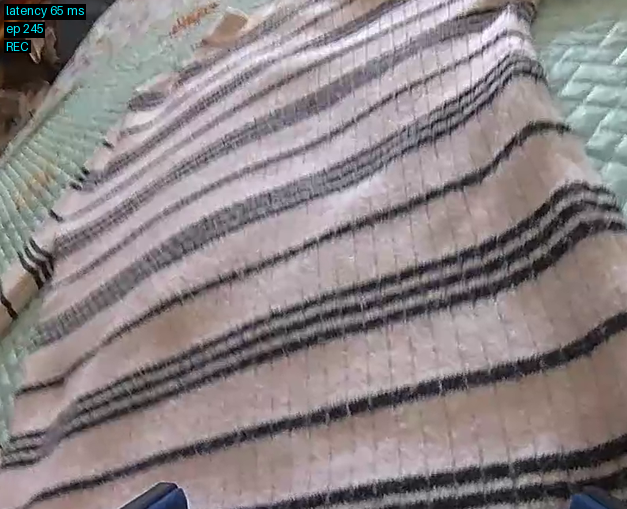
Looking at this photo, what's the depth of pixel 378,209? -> 25.1 centimeters
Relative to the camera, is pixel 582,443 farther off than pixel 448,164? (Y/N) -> N
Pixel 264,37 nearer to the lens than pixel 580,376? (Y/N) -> N
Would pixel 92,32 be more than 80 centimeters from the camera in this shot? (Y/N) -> Y
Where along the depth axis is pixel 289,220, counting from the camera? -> 28.5 centimeters
